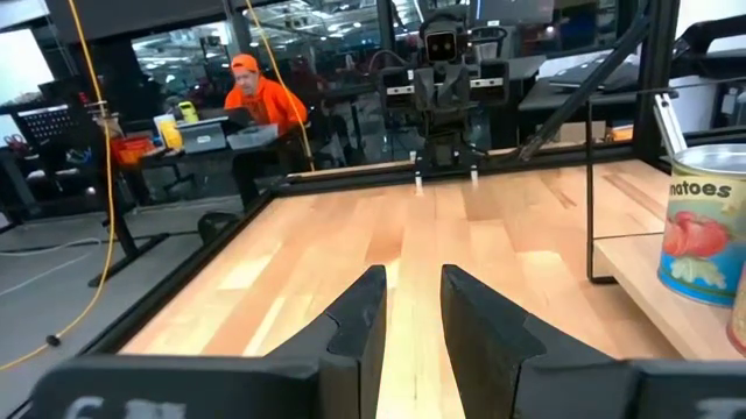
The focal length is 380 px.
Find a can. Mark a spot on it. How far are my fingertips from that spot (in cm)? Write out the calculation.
Where the fingertips would meet: pixel (411, 279), depth ≈ 11.0 cm
Can: pixel (701, 265), depth ≈ 25.8 cm
Forward = object depth − fingertip depth = 25.8 − 11.0 = 14.8 cm
Right of the fingertips ≈ 21.4 cm
Down from the fingertips ≈ 1.7 cm
Distance = √(forward² + right² + down²) = √(14.8² + 21.4² + 1.7²) = 26.1 cm
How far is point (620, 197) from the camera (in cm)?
55.2
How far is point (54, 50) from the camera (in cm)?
316.3
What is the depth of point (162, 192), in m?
3.822
